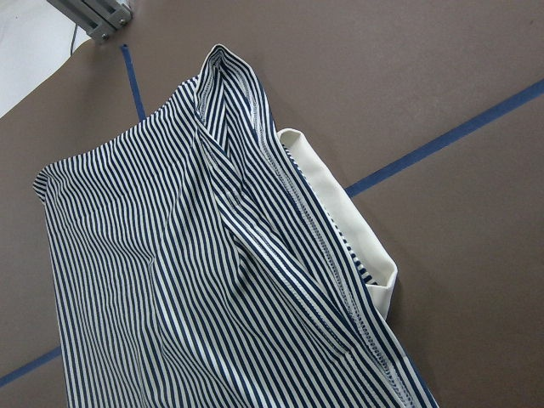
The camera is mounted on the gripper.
Measured from the camera, pixel 298,30 is 0.41 metres away.
The camera sees pixel 434,169 at a depth of 0.31 metres.
In camera coordinates, pixel 24,376 has a depth of 0.44 metres.
In terms of distance to the camera, between pixel 274,349 and pixel 251,126 the larger belongs to pixel 251,126.
The direct distance between pixel 274,349 and pixel 251,126 works out to 0.21 metres.
